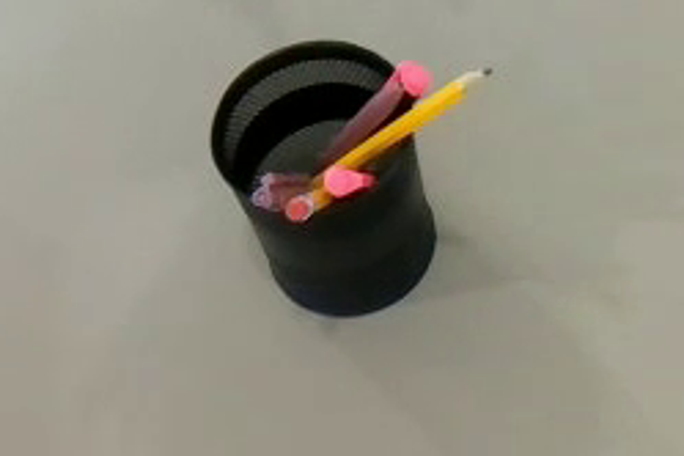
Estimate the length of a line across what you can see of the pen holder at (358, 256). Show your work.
Physical span ≈ 12.4 cm
Opposite edges: (285, 51), (360, 315)
Span in the image = √((360 - 285)² + (315 - 51)²) = 274 px
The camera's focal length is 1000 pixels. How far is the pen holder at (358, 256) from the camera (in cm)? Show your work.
Depth = focal length × physical span / span in the image = 1000 × 12.4 / 274 = 45.3 cm
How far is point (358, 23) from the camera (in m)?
0.529
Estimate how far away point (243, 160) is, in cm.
41.1
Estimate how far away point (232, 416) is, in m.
0.453
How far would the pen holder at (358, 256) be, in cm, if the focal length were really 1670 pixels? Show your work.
Depth = focal length × physical span / span in the image = 1670 × 12.4 / 274 = 75.6 cm
